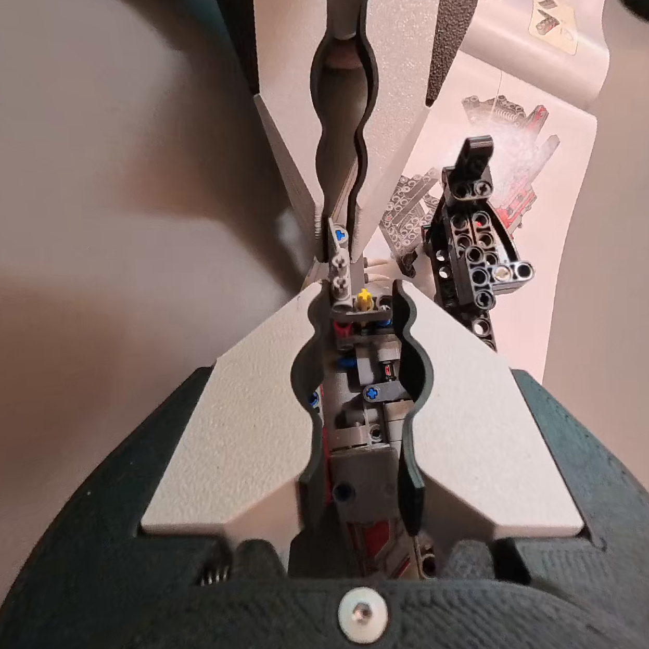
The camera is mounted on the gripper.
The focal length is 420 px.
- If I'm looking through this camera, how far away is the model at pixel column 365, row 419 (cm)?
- Estimated at 16.1 cm.
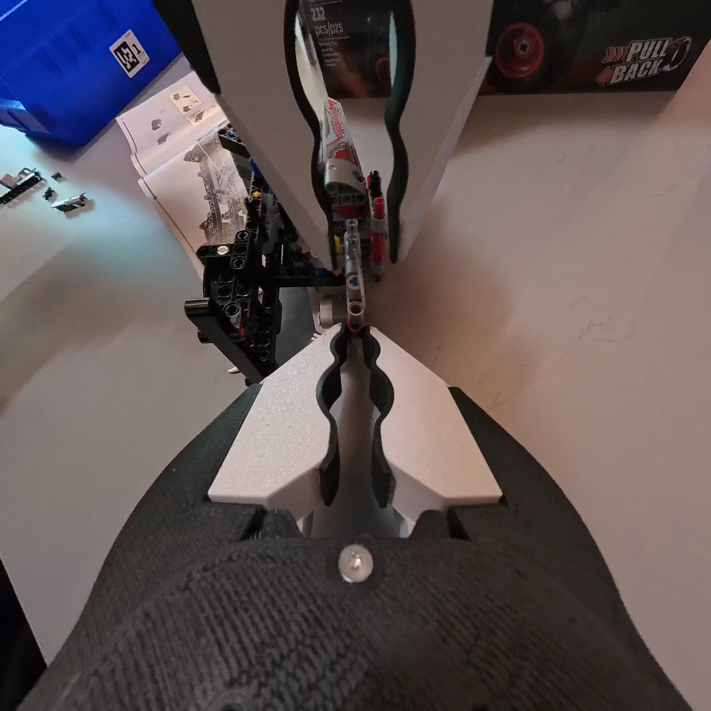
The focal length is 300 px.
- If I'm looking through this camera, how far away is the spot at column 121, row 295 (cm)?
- Estimated at 24.6 cm.
